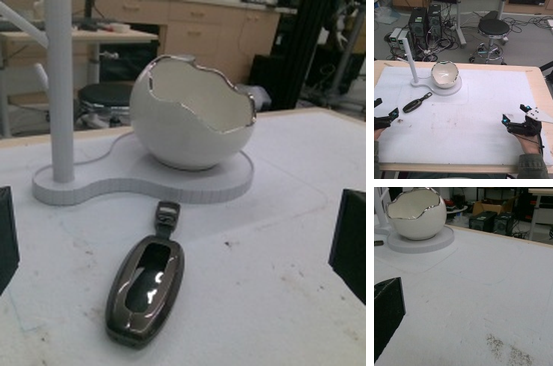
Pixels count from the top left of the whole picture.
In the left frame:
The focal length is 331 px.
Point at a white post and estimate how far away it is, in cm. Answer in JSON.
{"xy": [58, 92], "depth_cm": 27.2}
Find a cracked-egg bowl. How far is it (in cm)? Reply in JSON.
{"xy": [194, 121], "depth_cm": 30.1}
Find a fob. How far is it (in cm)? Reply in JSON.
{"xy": [145, 289], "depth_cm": 20.4}
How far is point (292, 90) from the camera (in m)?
2.032
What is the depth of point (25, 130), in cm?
203.1
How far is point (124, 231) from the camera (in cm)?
27.3
